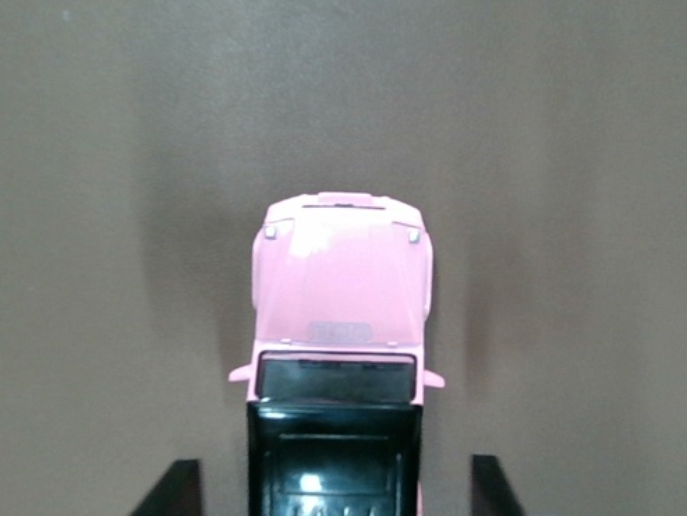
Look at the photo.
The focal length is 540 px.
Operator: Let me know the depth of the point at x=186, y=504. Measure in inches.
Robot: 5.6 in.
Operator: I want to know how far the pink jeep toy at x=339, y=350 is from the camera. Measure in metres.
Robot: 0.140 m.
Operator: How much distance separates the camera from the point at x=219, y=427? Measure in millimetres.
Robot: 179 mm.
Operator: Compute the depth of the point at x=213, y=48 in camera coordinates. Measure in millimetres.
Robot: 167 mm.
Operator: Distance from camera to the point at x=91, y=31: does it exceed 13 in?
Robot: No.
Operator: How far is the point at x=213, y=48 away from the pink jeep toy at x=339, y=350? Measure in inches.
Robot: 3.9 in.
